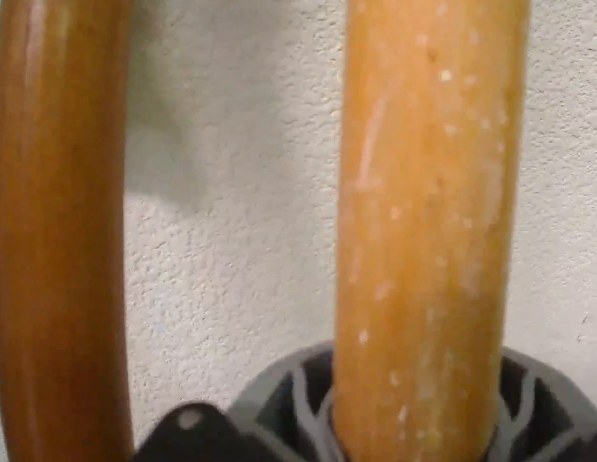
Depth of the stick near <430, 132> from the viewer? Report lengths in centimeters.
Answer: 6.9 centimeters
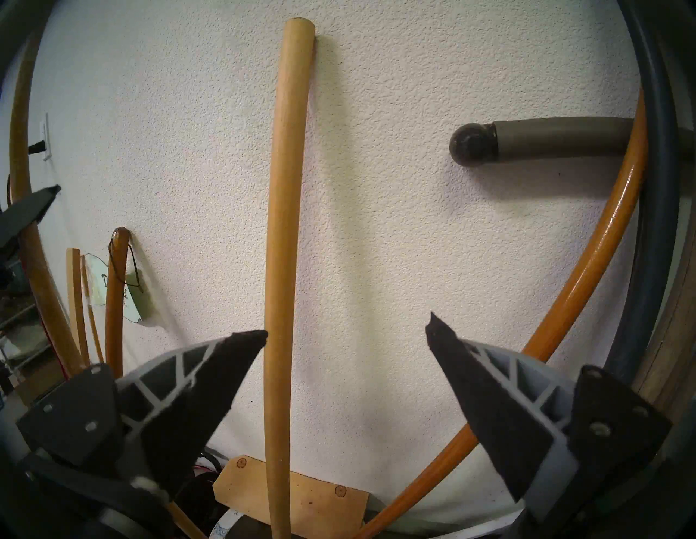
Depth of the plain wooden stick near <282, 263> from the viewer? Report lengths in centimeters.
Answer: 26.0 centimeters
